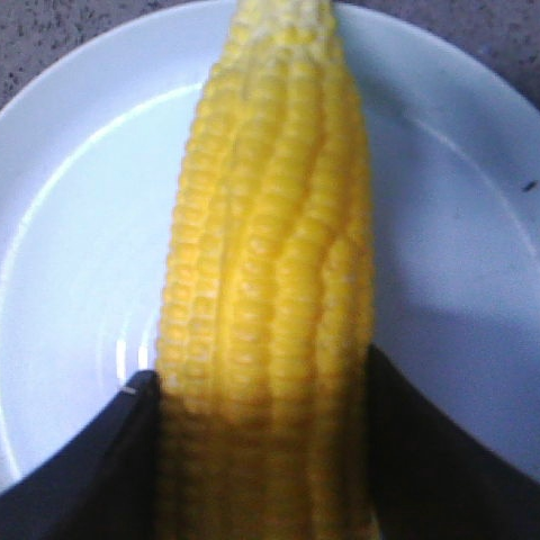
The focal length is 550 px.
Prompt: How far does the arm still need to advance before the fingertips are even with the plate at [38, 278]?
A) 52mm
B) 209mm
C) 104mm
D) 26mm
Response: A

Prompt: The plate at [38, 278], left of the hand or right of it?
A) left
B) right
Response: A

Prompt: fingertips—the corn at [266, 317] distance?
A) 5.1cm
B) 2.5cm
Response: B

